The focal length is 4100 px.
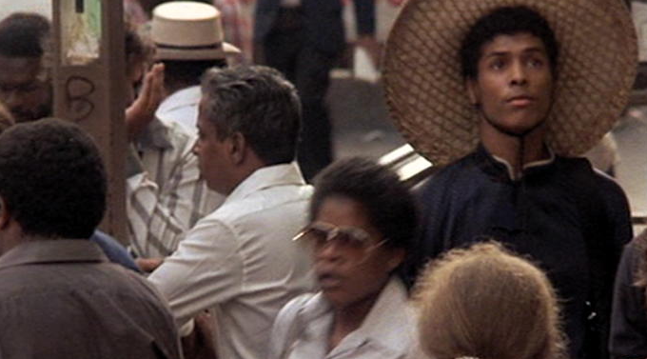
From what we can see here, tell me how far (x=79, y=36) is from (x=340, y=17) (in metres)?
10.4

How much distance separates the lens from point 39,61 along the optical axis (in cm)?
1340

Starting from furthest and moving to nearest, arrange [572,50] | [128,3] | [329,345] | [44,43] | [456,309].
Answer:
1. [128,3]
2. [44,43]
3. [572,50]
4. [329,345]
5. [456,309]

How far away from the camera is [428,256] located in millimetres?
10748

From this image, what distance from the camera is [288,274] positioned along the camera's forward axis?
10.8 m

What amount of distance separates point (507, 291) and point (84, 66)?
3.95 metres

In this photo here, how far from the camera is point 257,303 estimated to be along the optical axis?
10829 millimetres

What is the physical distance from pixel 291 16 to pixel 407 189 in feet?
40.6

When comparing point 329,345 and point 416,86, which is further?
point 416,86

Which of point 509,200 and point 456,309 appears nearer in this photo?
point 456,309

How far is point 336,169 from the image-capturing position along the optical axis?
32.2 ft

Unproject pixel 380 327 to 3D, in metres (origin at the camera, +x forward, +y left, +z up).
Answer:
(9.42, -0.13, -0.34)

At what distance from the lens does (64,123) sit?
959 centimetres

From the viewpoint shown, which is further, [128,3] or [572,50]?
[128,3]

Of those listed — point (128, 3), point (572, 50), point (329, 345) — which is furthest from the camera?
point (128, 3)

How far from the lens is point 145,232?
41.8 feet

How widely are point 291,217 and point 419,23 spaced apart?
0.75m

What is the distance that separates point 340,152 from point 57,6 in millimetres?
13447

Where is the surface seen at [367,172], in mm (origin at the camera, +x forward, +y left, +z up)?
(9734, -105, 16)

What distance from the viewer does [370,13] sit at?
73.4 ft

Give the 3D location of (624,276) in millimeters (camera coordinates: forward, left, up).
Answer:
(9862, -725, -234)

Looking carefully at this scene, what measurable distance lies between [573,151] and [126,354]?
234 centimetres

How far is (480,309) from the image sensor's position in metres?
7.81
